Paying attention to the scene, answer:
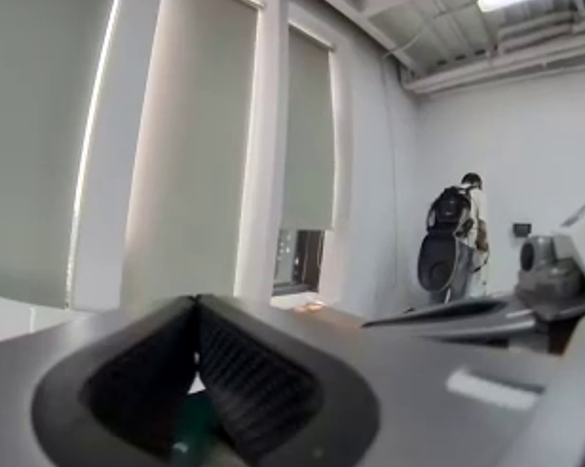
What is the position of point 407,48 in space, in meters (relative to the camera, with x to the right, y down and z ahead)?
(1.251, -1.708, 2.527)

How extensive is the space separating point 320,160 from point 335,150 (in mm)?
157

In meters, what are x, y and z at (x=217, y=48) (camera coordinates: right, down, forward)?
(-0.392, -1.106, 1.443)

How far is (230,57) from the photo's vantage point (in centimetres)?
152.1

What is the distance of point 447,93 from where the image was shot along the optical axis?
2931 millimetres

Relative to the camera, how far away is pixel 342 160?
2252mm

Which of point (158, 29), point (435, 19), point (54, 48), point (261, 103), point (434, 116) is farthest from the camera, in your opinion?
point (434, 116)

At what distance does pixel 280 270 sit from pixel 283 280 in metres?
0.10

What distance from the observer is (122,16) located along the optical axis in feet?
2.93

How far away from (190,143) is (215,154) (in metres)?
0.17

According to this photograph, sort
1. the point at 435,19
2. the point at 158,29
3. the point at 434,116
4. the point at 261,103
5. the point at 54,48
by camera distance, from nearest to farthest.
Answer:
1. the point at 54,48
2. the point at 158,29
3. the point at 261,103
4. the point at 435,19
5. the point at 434,116

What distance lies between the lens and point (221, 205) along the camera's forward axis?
162.2cm

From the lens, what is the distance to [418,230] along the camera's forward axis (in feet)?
10.78

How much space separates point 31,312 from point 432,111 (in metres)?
3.79

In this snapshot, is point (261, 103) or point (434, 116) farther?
point (434, 116)

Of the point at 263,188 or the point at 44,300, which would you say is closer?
the point at 44,300

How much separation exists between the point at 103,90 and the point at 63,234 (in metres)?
0.69

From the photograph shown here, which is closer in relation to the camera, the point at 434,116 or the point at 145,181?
the point at 145,181

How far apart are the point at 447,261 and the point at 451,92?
191.2 centimetres

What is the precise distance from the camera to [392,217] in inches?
108.53

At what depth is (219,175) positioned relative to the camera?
158.1cm

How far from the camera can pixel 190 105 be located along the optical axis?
1.38 meters

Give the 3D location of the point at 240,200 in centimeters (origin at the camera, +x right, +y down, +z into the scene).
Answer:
(-30.7, -19.6, 171.7)
